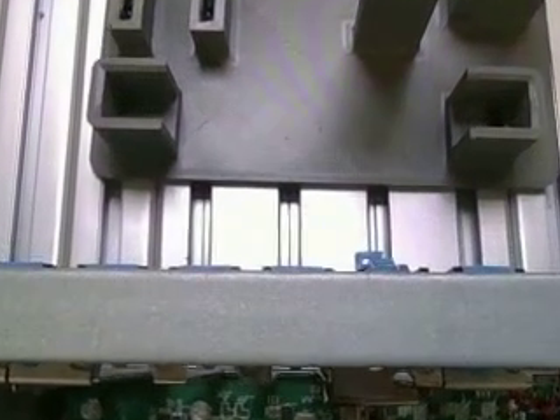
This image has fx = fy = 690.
Is the grey fixture located at (298, 69) more distant from the camera than 24 centimeters? Answer: yes
Which one is closer to the lens, the spot at pixel (90, 49) or the spot at pixel (531, 289), in this image? Answer: the spot at pixel (531, 289)
In terms of distance to the camera, which is greater: the spot at pixel (291, 343) or the spot at pixel (44, 49)? Answer: the spot at pixel (44, 49)
Camera distance of the spot at pixel (352, 39)? Roughly is fine. Answer: 32 centimeters
Could you work out the distance between the grey fixture located at (298, 69) and the spot at pixel (352, 39)? Roughly is fine. Answer: 3 centimeters
Please report the distance between the lens and the spot at pixel (557, 338). Roughly is fine. Answer: 12 centimeters
What's the depth to the spot at pixel (476, 245)? Roughly is fine. Answer: 30 centimeters
